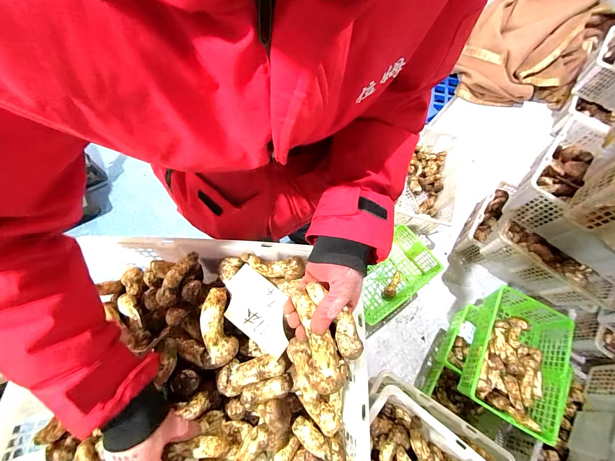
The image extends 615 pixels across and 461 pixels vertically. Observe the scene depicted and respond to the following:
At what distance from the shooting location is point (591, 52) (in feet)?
5.003

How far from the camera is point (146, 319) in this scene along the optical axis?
1.562ft

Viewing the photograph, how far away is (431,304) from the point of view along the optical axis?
1056 millimetres

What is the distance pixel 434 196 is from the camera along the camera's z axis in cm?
122.6

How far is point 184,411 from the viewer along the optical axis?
0.407 meters

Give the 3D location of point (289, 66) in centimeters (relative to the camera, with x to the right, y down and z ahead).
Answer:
(-0.9, -8.5, 13.9)

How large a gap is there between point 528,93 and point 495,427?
5.560ft

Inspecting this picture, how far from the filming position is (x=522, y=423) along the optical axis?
672 millimetres

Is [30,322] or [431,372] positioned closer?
[30,322]

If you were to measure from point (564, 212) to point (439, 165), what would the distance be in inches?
23.68

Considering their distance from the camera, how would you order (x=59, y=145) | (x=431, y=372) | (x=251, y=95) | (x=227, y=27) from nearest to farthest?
(x=227, y=27) < (x=251, y=95) < (x=59, y=145) < (x=431, y=372)

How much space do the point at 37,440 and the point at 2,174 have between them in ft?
1.270

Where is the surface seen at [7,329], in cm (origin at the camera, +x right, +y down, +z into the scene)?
(-27.8, 9.2, 25.2)

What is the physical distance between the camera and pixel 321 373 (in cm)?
30.0

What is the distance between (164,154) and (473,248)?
46.83 inches

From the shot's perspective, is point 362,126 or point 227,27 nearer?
point 227,27

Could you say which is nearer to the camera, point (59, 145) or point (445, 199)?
point (59, 145)

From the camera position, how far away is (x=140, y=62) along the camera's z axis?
0.158m

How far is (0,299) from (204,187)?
0.782 ft

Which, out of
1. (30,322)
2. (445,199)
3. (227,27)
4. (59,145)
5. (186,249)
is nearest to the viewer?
(227,27)

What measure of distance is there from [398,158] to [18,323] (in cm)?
44.3

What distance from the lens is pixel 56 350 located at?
10.70 inches

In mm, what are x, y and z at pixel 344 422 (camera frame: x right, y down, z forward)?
(53, 279, 393)
